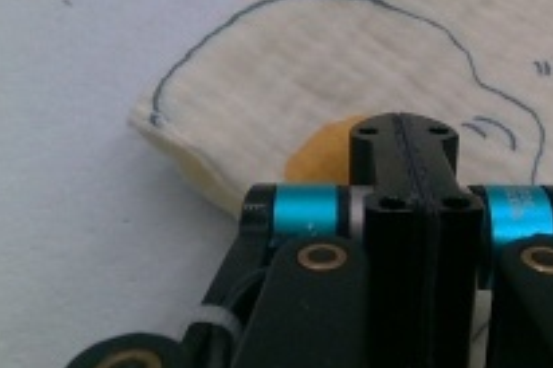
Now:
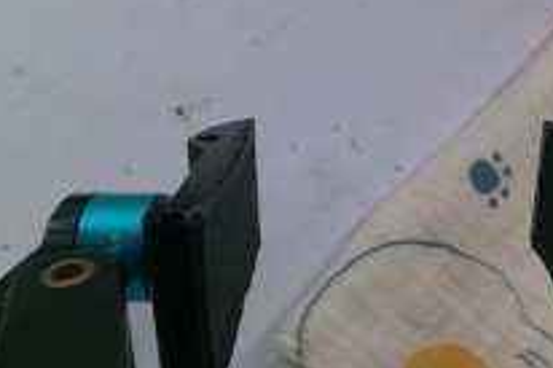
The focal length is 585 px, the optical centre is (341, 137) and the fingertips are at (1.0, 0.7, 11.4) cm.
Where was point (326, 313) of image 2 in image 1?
[195, 76]
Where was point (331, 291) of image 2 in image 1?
[205, 51]
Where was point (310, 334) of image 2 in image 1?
[170, 98]
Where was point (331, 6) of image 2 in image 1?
out of view
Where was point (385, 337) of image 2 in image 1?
[278, 109]
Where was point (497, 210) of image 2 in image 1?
out of view
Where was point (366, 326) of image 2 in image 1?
[252, 95]
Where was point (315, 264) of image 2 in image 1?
[197, 34]
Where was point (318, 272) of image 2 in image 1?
[200, 43]
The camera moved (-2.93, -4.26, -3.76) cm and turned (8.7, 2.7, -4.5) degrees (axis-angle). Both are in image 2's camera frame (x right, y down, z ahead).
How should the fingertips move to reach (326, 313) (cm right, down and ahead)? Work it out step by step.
In image 1: (195, 76)
Lens distortion: small
Without the rotation = (195, 76) rotated by (-8.7, -2.7, 4.5) degrees = (168, 152)
Disparity in y = 152 - 313 = -161 px
Pixels from centre = 152 - 137 = 15 px
Depth = (focal length × move down - pixels from centre × move ahead) / disparity = (585 × (-4.26) - 15 × (-3.76)) / (-161) = (-2492.1 - (-56.4)) / (-161) = -2435.7 / (-161) = 15.1 cm
Right of the camera = (x - centre x) × depth / focal length = (326 - 341) × 15.1 / 585 = -0.4 cm
Down from the camera = (y - centre y) × depth / focal length = (313 - 137) × 15.1 / 585 = 4.5 cm
Offset = (right, down, depth) - fingertips = (-0.4, 4.5, 15.1) - (1.0, 0.7, 11.4) = (-1.4, 3.8, 3.7) cm
Would the fingertips close on that exact spot? no
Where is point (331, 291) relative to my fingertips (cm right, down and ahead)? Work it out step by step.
In image 1: (205, 51)
Lens distortion: small
Without the rotation = (205, 51) rotated by (-8.7, -2.7, 4.5) degrees = (181, 128)
Disparity in y = 128 - 291 = -163 px
Pixels from centre = 128 - 137 = -9 px
Depth = (focal length × move down - pixels from centre × move ahead) / disparity = (585 × (-4.26) - (-9) × (-3.76)) / (-163) = (-2492.1 - 33.84) / (-163) = -2525.94 / (-163) = 15.5 cm
Right of the camera = (x - centre x) × depth / focal length = (331 - 341) × 15.5 / 585 = -0.3 cm
Down from the camera = (y - centre y) × depth / focal length = (291 - 137) × 15.5 / 585 = 4.1 cm
Offset = (right, down, depth) - fingertips = (-0.3, 4.1, 15.5) - (1.0, 0.7, 11.4) = (-1.3, 3.4, 4.1) cm
Would the fingertips close on that exact spot? no
